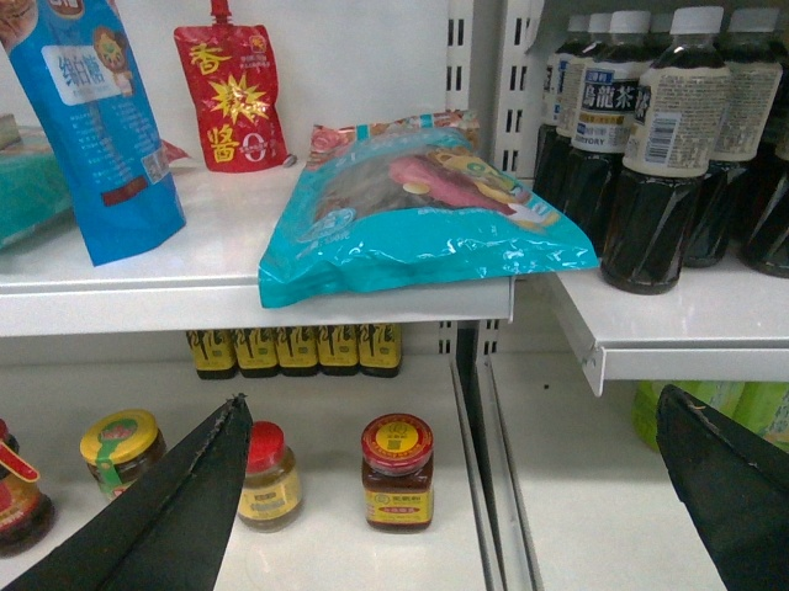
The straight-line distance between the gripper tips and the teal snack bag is 24 centimetres.
